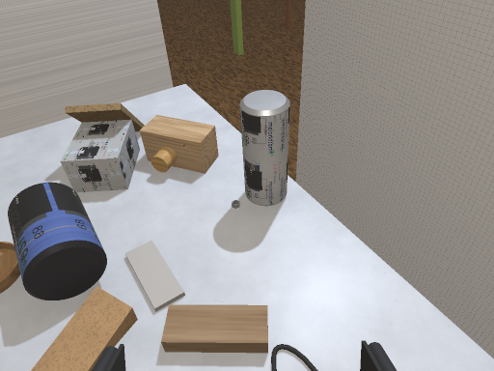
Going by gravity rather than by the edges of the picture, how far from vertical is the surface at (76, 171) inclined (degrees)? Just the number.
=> 0
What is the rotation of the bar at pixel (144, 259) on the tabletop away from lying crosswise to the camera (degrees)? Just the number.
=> 56
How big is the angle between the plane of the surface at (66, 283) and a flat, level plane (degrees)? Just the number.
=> 90
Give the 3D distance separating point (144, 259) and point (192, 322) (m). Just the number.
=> 0.103
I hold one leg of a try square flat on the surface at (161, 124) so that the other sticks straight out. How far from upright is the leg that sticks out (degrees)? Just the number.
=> 0
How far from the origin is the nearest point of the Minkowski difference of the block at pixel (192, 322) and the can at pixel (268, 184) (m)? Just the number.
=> 0.144
